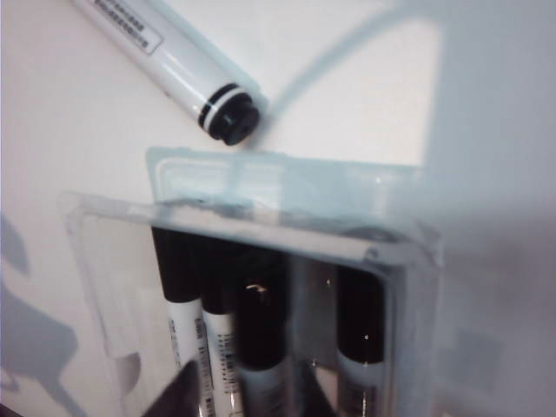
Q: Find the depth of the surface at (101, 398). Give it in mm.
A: I'd estimate 221mm.
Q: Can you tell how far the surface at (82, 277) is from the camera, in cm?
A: It's 18.6cm away.
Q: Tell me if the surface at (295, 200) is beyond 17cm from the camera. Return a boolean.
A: false
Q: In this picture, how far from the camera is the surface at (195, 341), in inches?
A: 5.3in or so.
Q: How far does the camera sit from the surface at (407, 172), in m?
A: The depth is 0.094m.
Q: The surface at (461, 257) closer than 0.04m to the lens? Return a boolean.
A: false
